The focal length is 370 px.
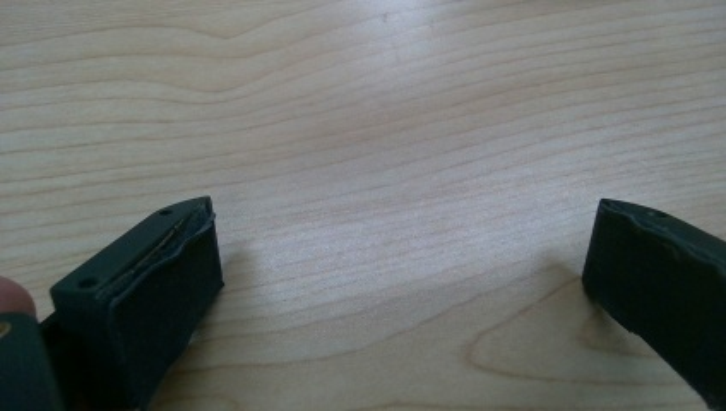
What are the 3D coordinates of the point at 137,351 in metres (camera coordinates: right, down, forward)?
(-0.037, 0.024, 0.060)

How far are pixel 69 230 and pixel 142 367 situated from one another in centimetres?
6.6

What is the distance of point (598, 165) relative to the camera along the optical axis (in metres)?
0.110

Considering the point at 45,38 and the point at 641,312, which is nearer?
the point at 641,312

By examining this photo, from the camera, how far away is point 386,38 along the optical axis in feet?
0.433

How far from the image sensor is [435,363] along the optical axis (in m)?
0.089

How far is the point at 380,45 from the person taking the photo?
0.131 m

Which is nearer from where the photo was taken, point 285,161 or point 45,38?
point 285,161

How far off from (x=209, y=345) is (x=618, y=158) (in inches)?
4.98

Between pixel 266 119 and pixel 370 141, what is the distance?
0.113 feet

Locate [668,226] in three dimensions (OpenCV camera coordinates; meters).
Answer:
(0.057, 0.004, 0.069)

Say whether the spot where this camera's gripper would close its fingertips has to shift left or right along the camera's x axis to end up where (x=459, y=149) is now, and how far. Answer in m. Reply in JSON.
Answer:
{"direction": "right", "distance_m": 0.020}

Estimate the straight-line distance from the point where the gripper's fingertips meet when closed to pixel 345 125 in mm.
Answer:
32

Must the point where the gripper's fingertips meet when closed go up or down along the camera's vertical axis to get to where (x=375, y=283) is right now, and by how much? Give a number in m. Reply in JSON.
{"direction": "down", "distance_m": 0.018}

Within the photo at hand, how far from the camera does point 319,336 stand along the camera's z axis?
92 millimetres

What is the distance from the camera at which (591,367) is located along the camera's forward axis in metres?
0.088

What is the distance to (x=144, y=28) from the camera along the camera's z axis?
0.135 meters

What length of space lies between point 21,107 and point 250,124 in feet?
0.253

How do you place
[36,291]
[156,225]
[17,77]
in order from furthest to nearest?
[17,77] → [36,291] → [156,225]

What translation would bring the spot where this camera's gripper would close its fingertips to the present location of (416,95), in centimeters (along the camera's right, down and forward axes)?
(0.8, -3.8, 1.0)

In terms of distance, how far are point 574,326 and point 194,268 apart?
0.090 metres

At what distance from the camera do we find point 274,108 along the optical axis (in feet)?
0.394

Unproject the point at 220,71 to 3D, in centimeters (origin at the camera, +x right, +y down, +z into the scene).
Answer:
(-4.9, -4.6, 12.7)

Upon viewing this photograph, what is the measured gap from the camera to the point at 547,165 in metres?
0.111

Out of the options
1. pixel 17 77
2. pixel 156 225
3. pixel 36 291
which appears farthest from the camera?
pixel 17 77

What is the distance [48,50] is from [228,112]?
2.91 inches

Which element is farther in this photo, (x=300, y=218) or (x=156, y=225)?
(x=300, y=218)
